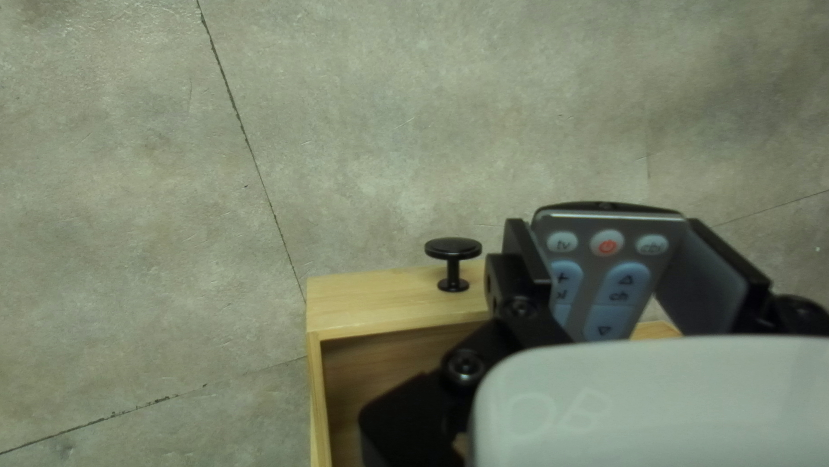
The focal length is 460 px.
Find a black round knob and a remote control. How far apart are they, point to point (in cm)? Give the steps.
Black round knob: pixel (453, 248), depth ≈ 23.5 cm
Remote control: pixel (605, 242), depth ≈ 15.6 cm
Difference in the image plane ≈ 4.5 cm
Depth difference = 23.5 - 15.6 = 7.9 cm
Total distance = sqrt(difference in the image plane^2 + depth difference^2) = sqrt(4.5^2 + 7.9^2) = 9.1 cm
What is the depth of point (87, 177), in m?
0.30
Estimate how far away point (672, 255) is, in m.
0.15
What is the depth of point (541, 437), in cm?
6.8
